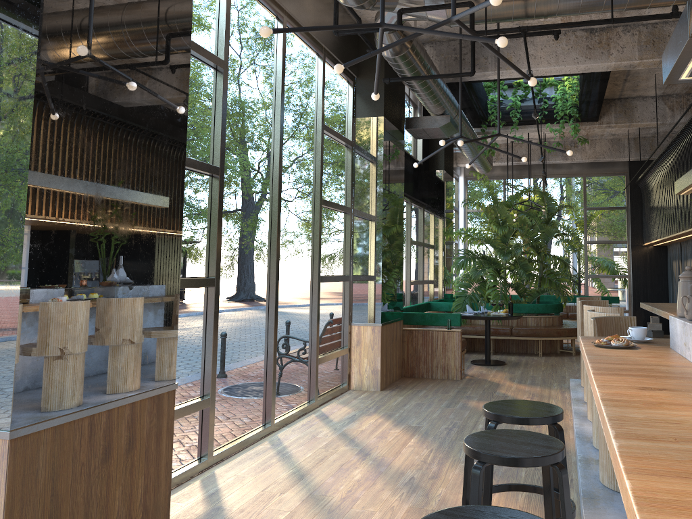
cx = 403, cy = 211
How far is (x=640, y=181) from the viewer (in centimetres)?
1361

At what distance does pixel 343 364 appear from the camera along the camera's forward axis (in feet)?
23.2

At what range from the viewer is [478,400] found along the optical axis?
6547 mm

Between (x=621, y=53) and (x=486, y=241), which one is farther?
(x=486, y=241)

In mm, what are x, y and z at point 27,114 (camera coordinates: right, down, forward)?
(-1518, -391, 2422)

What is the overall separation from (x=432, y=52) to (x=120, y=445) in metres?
6.33

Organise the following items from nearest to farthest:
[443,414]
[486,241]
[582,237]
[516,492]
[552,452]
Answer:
1. [552,452]
2. [516,492]
3. [443,414]
4. [486,241]
5. [582,237]

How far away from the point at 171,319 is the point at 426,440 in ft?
8.55

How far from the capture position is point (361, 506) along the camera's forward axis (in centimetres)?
358

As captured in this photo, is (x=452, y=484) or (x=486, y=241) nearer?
(x=452, y=484)

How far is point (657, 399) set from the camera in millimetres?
1678

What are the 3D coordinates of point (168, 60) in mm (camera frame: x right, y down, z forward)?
(-1279, -823, 3268)

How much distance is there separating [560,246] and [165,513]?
12.6 m

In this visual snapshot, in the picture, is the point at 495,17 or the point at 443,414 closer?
the point at 495,17

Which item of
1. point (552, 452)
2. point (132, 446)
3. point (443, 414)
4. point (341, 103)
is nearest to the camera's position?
point (552, 452)

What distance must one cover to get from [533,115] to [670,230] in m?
5.12

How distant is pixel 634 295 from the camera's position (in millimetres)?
13874

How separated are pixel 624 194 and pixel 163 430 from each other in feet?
42.9

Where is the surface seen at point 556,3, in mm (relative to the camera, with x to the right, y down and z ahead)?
(1238, -1688, 4857)

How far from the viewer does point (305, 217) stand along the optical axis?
240 inches

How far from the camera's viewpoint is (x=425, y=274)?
436 inches

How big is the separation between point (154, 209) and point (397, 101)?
516 cm

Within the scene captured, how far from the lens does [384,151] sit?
24.0ft
